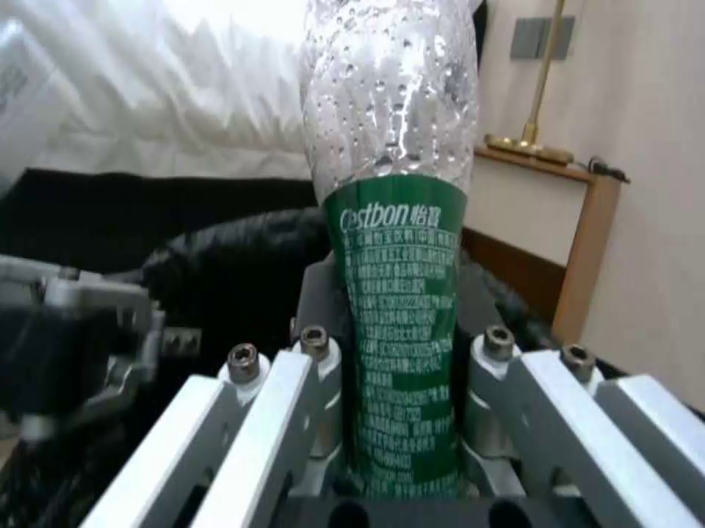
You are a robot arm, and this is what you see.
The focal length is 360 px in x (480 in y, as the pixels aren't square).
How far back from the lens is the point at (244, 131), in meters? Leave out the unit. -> 0.623
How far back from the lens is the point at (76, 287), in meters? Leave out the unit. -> 0.122
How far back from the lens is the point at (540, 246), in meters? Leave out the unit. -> 0.850
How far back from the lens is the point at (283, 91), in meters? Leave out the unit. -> 0.673
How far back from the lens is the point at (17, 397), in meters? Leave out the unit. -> 0.110
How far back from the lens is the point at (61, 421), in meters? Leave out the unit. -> 0.114
